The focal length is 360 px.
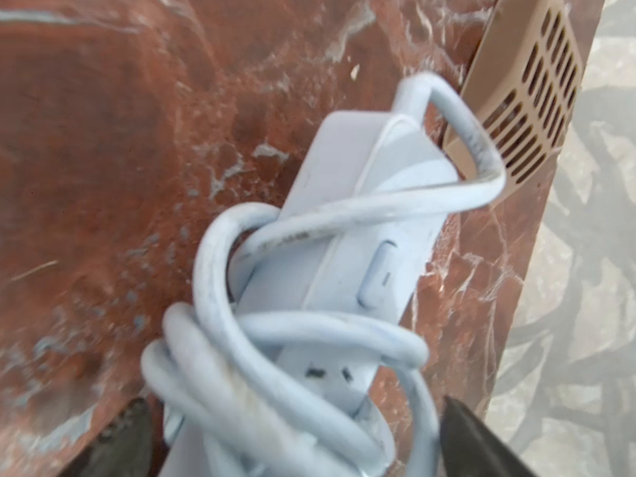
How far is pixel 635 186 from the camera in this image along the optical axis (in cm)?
35.0

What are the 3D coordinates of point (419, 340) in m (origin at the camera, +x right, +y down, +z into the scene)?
(0.025, 0.024, 0.096)

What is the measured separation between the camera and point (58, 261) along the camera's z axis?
9.2 centimetres

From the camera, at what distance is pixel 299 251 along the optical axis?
3.63 inches

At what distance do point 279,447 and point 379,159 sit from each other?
2.59 inches

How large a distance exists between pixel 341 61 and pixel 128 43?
7.8 centimetres

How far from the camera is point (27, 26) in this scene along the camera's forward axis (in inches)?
2.92

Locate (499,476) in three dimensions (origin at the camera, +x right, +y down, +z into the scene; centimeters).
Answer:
(3.4, 4.2, 7.4)

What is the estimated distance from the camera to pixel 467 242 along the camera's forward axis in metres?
0.240

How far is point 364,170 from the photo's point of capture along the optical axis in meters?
0.093

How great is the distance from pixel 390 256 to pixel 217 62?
2.95 inches

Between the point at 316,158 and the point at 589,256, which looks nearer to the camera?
the point at 316,158

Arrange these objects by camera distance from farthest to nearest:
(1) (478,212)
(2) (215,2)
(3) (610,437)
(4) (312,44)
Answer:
1. (3) (610,437)
2. (1) (478,212)
3. (4) (312,44)
4. (2) (215,2)

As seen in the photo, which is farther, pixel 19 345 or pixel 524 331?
pixel 524 331

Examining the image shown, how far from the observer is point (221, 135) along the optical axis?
11.2 cm

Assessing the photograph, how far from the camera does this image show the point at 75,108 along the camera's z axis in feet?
0.277

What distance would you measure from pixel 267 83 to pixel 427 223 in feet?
0.221

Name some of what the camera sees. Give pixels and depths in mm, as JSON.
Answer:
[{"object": "beige slotted scoop", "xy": [532, 73], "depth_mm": 187}, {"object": "pale blue power strip", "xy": [367, 198], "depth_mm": 85}]
